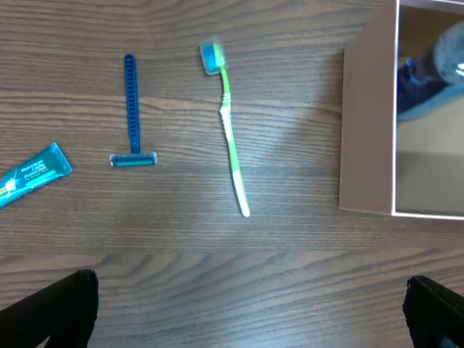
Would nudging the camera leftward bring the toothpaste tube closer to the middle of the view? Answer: yes
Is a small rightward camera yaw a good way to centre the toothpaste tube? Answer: no
